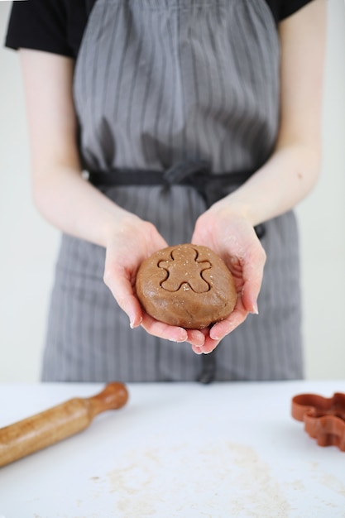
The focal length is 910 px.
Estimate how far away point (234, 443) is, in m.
1.077
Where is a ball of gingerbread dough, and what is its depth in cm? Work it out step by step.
Location: (186, 286)
Opposite edges: (136, 275), (236, 297)
Span in pixels = √((236 - 136)² + (297 - 275)²) = 102 px
True span ≈ 11.5 cm
Distance from the camera = focal length · true span / span in pixels = 910 · 11.5 / 102 = 102.6 cm
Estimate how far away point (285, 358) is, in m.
1.328
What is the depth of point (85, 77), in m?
1.256
